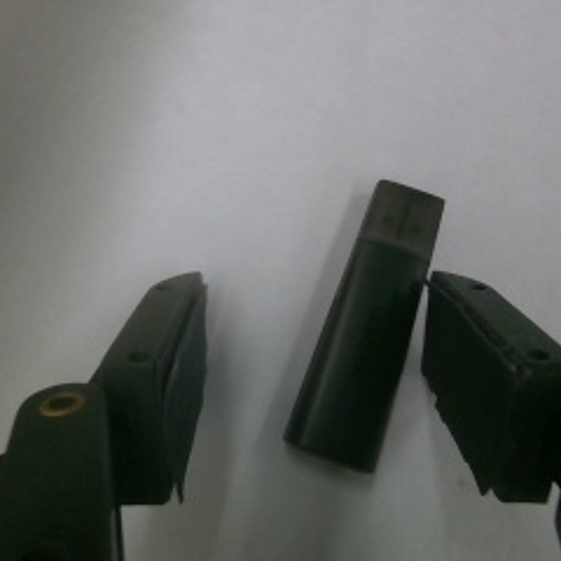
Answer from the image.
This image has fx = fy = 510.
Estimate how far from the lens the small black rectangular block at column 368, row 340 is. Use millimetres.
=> approximately 104 mm
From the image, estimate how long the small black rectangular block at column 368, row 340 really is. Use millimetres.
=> approximately 61 mm
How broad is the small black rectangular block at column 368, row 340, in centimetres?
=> approximately 1.7 cm
